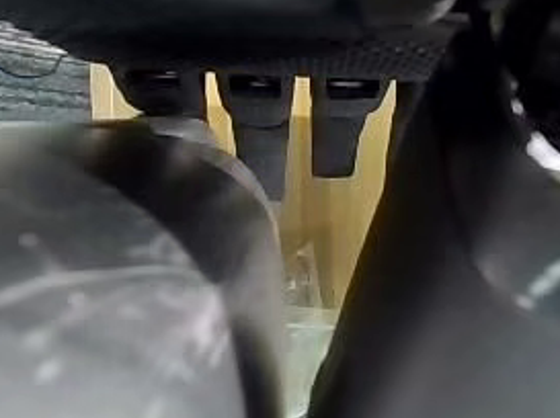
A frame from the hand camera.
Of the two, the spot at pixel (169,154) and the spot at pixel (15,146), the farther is the spot at pixel (169,154).
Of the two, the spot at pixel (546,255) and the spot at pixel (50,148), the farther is the spot at pixel (50,148).
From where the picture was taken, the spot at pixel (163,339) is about 7.6 cm away.
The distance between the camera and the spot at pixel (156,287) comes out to 8.0 cm.
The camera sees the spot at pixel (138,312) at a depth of 7.5 cm.
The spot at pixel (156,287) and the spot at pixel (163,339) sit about 0.7 cm from each other.
